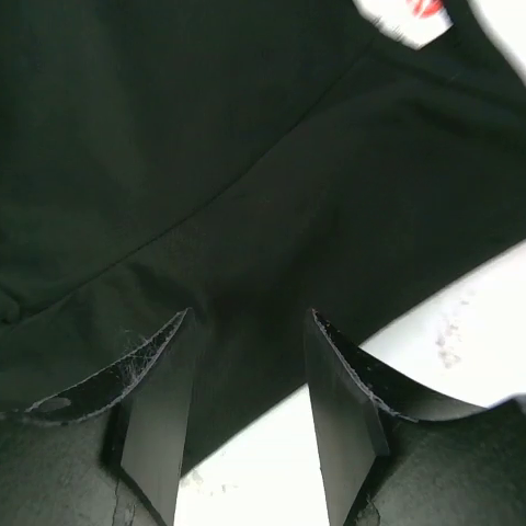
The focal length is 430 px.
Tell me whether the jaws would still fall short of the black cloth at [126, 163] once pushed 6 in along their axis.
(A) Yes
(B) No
B
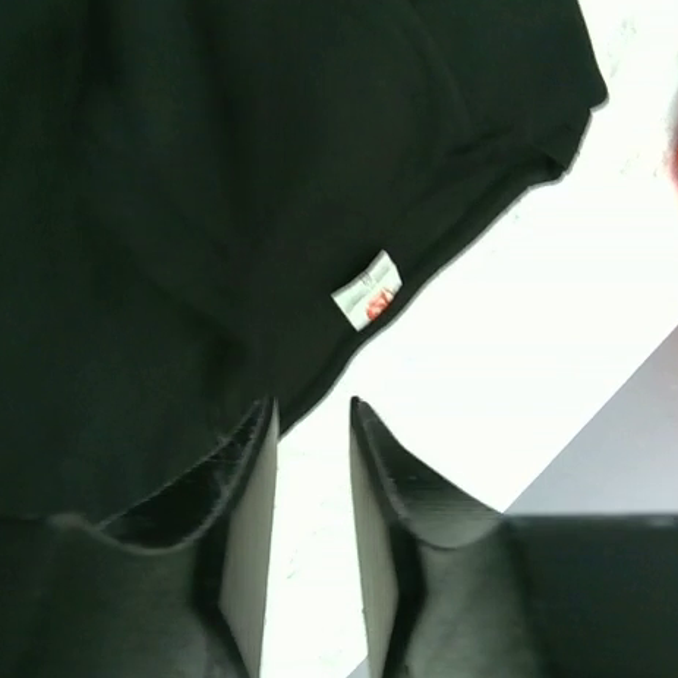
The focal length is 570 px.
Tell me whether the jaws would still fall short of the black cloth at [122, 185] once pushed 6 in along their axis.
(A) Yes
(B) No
B
